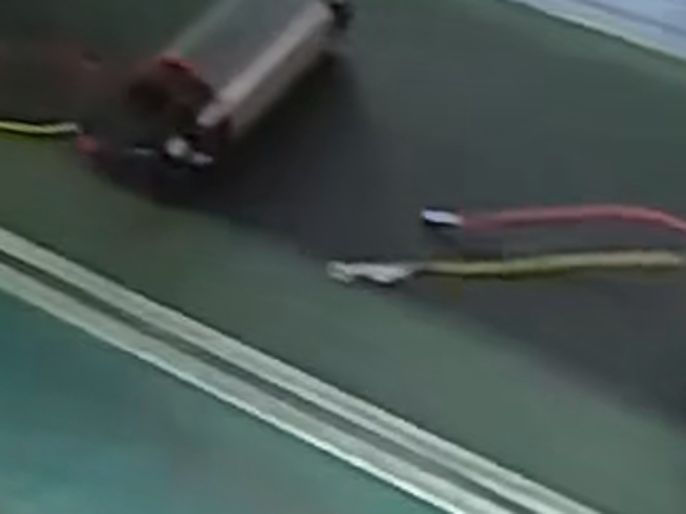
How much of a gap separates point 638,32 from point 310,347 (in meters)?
0.430

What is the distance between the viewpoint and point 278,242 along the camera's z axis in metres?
1.104

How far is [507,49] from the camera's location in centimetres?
109.2

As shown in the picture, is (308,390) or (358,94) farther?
(358,94)

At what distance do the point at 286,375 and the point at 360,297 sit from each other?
0.078 m

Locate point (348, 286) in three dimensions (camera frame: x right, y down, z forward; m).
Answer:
(0.004, 0.019, 1.049)

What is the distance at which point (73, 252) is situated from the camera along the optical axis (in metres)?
1.091

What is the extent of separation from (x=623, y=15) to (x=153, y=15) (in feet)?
2.412

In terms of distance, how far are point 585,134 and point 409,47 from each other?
14.2cm

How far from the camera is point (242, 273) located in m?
1.087

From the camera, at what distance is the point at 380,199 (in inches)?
43.52

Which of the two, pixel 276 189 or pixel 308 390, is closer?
pixel 308 390

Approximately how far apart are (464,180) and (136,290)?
0.238 metres

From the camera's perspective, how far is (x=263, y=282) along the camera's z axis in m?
1.080

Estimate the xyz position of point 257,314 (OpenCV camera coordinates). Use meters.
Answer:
(-0.058, 0.038, 1.069)

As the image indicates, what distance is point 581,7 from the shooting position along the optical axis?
69.1 cm

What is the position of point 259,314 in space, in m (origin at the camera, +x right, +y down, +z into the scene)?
(-0.056, 0.038, 1.068)

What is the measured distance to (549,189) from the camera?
3.531 ft

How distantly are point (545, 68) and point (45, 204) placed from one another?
363 mm

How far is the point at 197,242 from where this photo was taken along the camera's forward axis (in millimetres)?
1107
